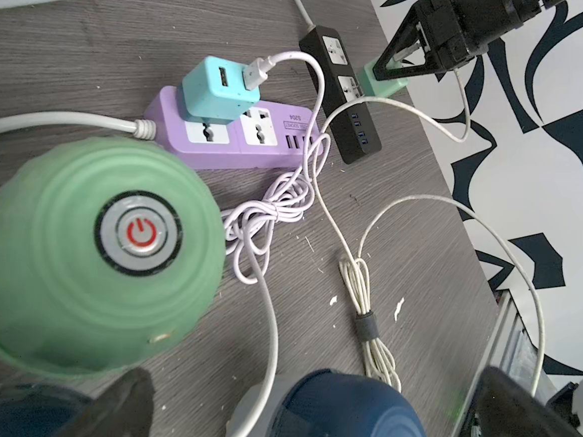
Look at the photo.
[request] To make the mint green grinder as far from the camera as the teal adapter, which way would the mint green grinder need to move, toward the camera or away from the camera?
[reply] away from the camera
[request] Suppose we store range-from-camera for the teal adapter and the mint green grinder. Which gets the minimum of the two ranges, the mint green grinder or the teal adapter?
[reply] the mint green grinder
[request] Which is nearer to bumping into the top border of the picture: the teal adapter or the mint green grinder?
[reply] the teal adapter
